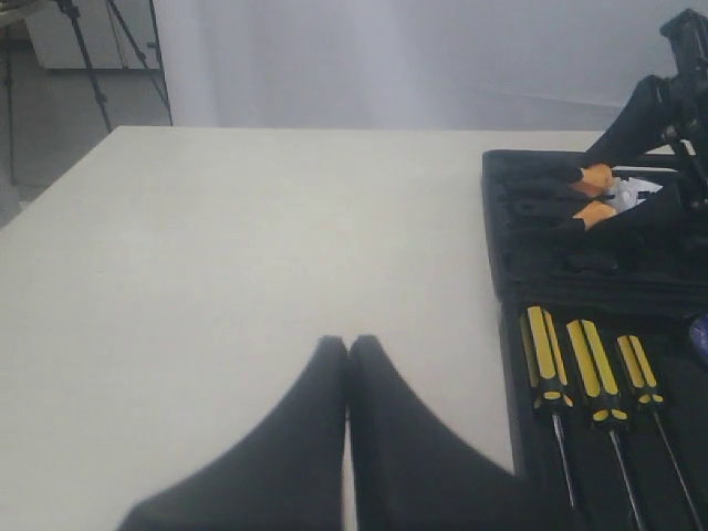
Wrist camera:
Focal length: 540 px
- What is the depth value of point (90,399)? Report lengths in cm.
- 33.8 centimetres
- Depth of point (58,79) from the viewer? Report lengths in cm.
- 332.2 centimetres
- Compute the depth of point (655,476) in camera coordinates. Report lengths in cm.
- 27.6 centimetres
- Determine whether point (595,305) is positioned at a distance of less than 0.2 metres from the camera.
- Nope
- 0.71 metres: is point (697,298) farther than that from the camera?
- Nope
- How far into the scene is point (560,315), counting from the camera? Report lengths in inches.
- 14.4 inches
